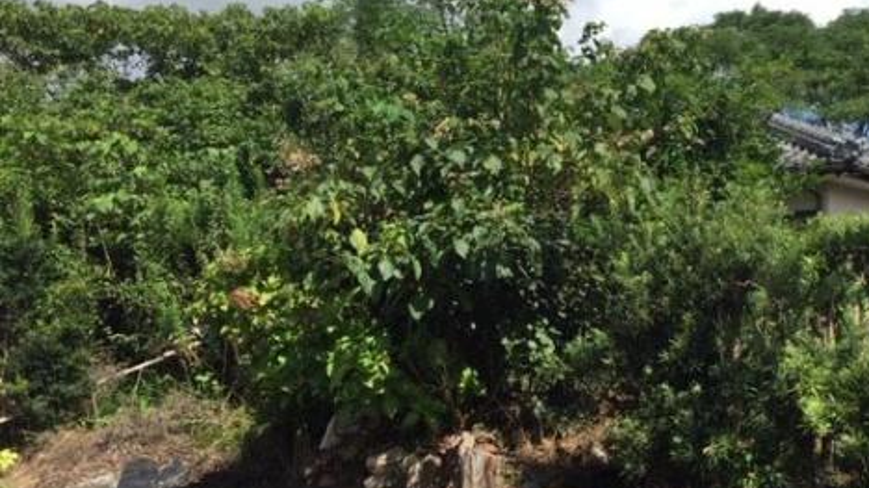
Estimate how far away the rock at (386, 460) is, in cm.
601.2
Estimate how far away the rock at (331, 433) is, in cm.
655.9
